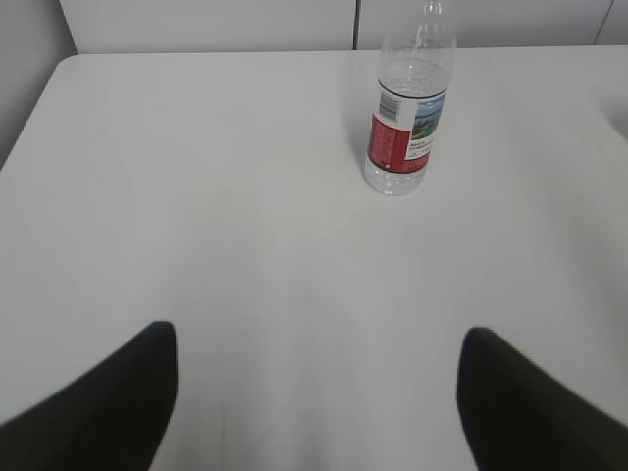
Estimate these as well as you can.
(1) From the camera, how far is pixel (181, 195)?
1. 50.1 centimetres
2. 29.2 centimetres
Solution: 1
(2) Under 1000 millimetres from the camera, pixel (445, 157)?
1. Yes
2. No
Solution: 1
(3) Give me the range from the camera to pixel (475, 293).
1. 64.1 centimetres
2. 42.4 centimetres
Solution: 2
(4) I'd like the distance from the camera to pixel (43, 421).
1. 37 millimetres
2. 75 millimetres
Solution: 2
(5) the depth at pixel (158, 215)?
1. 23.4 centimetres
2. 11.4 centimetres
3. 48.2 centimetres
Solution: 3
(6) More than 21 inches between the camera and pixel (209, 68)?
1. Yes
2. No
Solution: 1
